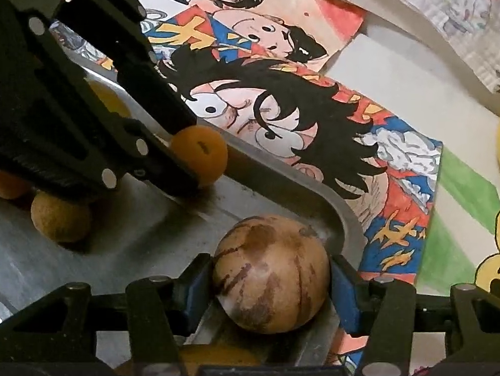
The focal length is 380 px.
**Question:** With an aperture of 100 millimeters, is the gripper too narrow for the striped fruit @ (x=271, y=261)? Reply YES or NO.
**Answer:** NO.

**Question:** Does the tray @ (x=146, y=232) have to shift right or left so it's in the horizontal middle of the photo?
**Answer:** right

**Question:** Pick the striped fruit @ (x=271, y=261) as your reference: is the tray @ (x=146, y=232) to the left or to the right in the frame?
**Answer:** left

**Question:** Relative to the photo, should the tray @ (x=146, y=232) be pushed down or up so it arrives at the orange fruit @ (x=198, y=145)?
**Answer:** up

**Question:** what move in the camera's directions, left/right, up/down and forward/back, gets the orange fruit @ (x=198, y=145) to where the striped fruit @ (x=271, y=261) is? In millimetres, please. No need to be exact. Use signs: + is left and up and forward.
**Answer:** [-37, -45, -57]

